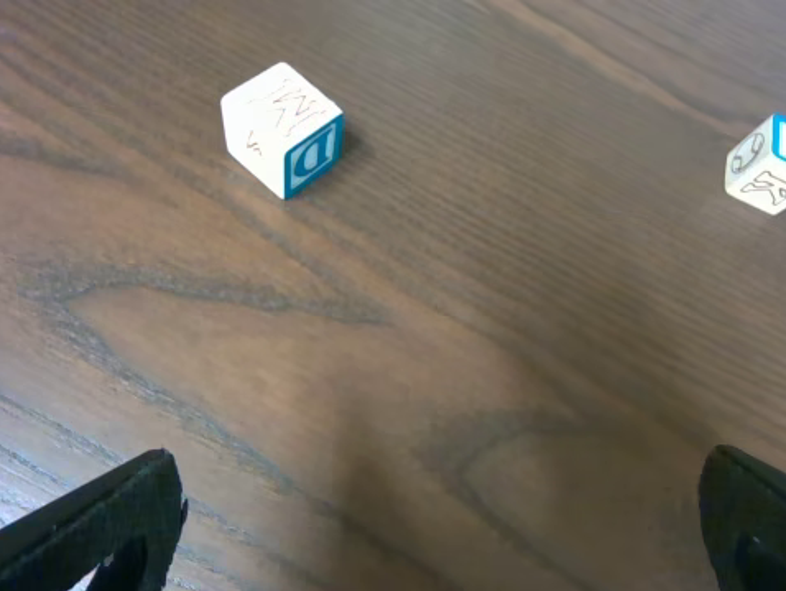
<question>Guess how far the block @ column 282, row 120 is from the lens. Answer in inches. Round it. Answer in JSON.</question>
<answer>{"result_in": 7}</answer>
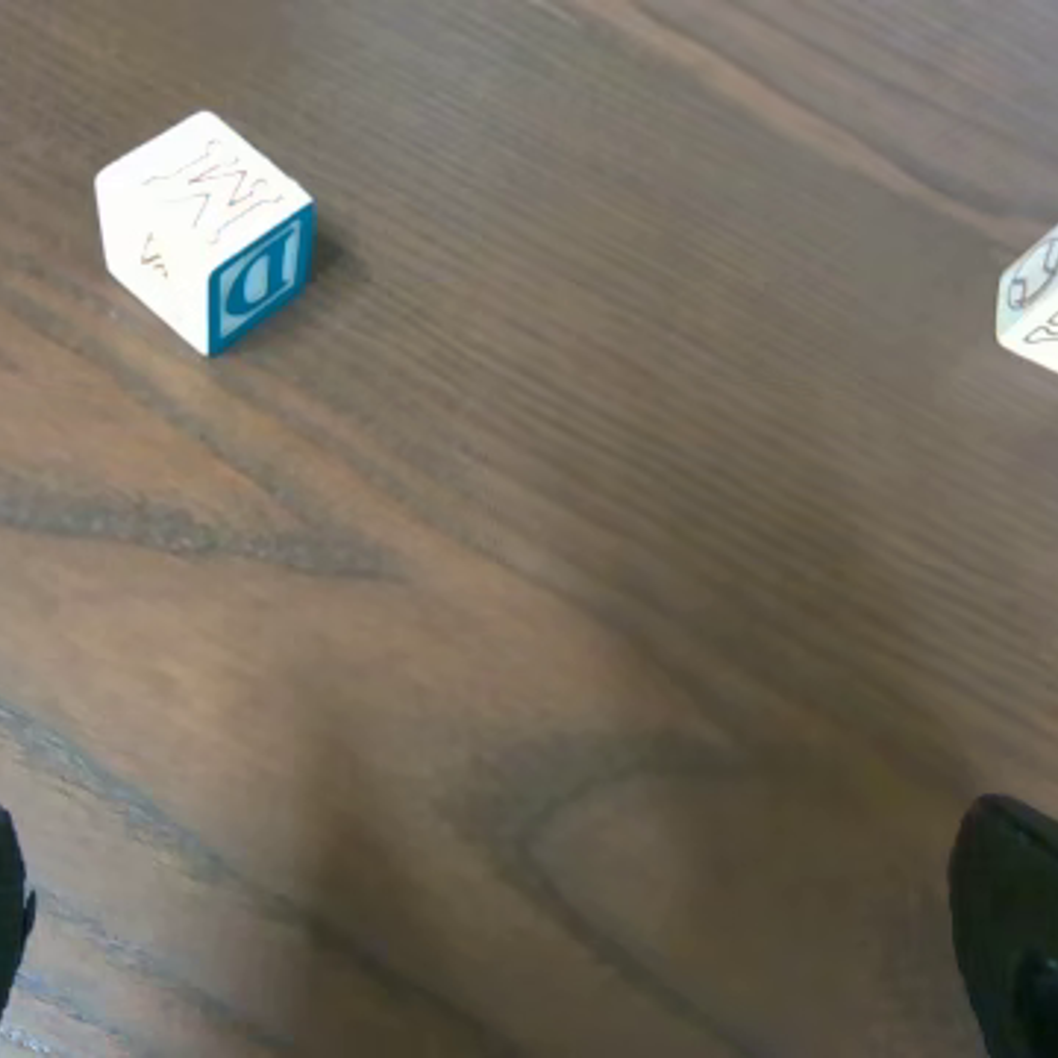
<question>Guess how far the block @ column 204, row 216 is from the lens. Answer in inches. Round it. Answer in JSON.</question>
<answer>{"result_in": 7}</answer>
